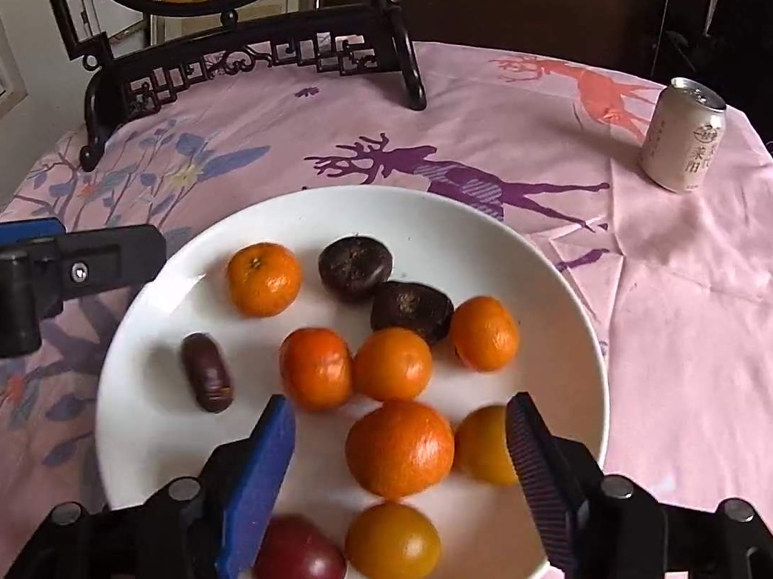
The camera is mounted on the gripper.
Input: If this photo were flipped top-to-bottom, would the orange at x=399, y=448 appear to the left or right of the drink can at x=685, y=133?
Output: Left
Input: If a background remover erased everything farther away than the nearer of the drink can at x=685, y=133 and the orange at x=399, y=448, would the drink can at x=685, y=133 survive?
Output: No
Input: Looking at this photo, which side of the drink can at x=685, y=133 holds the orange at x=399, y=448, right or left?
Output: Left
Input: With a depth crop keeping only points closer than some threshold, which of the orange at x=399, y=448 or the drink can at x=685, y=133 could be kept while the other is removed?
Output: The orange
